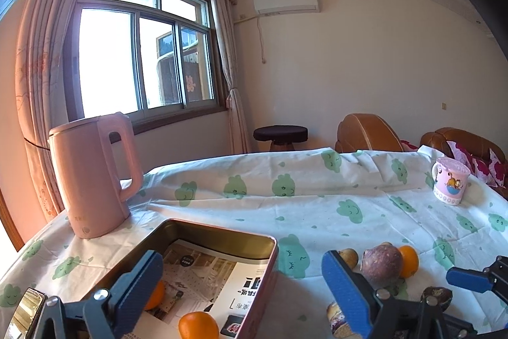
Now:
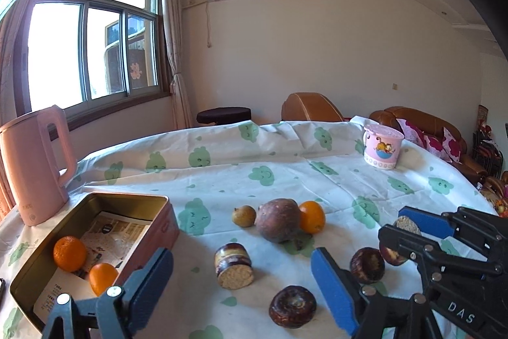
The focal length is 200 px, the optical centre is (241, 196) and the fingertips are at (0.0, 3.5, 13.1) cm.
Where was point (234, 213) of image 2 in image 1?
[338, 257]
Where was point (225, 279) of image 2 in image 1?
[340, 330]
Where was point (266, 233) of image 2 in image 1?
[374, 280]
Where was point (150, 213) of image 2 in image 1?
[241, 249]
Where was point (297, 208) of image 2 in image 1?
[401, 255]
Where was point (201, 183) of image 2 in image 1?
[291, 216]
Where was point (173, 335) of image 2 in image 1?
out of view
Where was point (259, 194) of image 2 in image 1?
[352, 232]
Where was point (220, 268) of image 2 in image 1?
[339, 320]
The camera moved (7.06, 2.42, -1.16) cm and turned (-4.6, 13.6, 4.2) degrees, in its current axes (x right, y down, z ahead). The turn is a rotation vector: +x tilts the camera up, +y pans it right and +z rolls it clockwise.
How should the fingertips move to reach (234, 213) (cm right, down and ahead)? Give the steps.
Match in image 1: (338, 257)
Lens distortion: too large to triangulate
Estimated depth ≈ 23.3 cm
Right of the camera = (x − centre x) × depth ÷ focal length = (234 − 241) × 23.3 ÷ 200 = -0.8 cm
Down from the camera = (y − centre y) × depth ÷ focal length = (213 − 196) × 23.3 ÷ 200 = 2.0 cm
Offset = (right, down, depth) − fingertips = (-0.8, 2.0, 23.3) − (0.0, 3.5, 13.1) = (-0.8, -1.5, 10.2) cm
If I closed now, would that point be between the fingertips? no
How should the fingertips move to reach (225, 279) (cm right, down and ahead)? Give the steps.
Match in image 1: (340, 330)
Lens distortion: too large to triangulate
Estimated depth ≈ 15.7 cm
Right of the camera ≈ -1.4 cm
Down from the camera ≈ 7.0 cm
Offset = (right, down, depth) − fingertips = (-1.4, 7.0, 15.7) − (0.0, 3.5, 13.1) = (-1.4, 3.5, 2.6) cm
If I closed now, would that point be between the fingertips? no
